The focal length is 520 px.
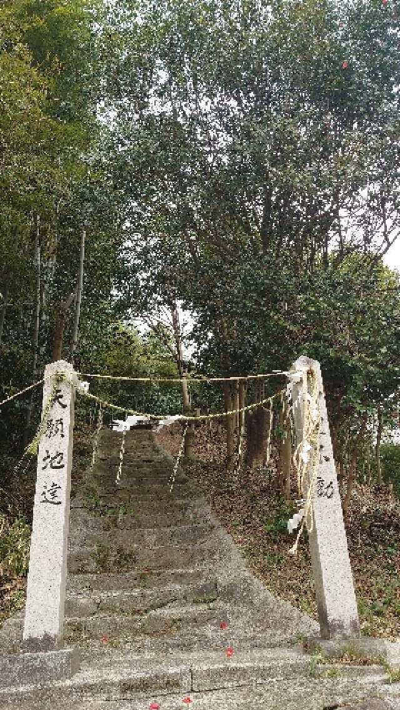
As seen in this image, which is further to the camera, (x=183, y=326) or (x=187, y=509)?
(x=183, y=326)

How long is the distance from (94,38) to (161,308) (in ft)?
14.7

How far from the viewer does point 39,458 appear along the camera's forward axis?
3773mm

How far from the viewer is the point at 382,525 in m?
7.19

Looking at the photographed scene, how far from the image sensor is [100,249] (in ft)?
27.7

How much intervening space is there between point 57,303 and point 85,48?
4.00 m

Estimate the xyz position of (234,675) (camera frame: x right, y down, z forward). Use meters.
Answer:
(0.20, 1.92, 3.14)

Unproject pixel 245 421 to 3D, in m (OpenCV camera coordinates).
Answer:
(0.83, 1.20, 9.48)

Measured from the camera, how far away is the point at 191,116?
762 cm

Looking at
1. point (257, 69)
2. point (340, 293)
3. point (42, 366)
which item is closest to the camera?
point (340, 293)

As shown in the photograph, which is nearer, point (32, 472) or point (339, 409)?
point (339, 409)

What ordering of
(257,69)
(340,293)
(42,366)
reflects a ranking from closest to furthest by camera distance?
1. (340,293)
2. (257,69)
3. (42,366)

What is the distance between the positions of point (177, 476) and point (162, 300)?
3.19 meters

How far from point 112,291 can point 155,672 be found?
6818mm

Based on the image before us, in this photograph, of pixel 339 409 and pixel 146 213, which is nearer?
pixel 339 409

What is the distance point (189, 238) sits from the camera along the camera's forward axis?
823 centimetres

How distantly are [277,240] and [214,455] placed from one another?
197 inches

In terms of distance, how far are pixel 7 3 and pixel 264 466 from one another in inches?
320

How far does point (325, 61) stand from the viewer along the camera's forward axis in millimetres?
7141

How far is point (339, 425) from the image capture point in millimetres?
6648

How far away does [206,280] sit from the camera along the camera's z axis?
307 inches

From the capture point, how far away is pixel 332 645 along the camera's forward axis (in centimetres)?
333

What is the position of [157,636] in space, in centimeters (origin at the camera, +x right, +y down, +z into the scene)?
(-35, 233, 433)
